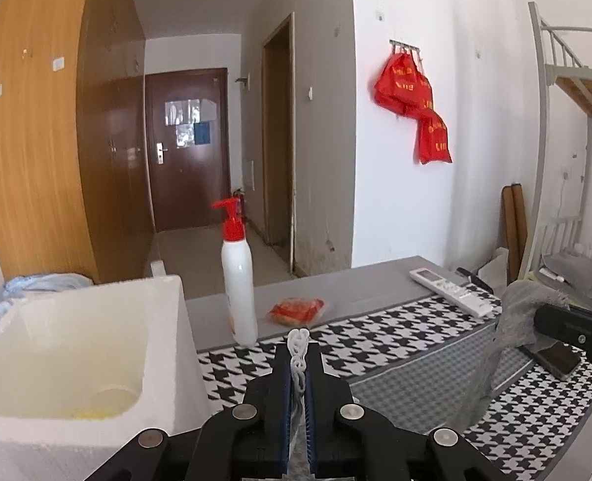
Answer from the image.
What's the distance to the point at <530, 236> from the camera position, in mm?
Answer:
1140 mm.
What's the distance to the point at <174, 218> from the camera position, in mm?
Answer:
3660 mm.
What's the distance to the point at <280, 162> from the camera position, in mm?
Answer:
2808 mm.
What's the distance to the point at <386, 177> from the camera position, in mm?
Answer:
1491 mm.
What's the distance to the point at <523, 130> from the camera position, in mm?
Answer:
1822 mm.
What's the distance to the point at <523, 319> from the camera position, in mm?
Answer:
145 mm.
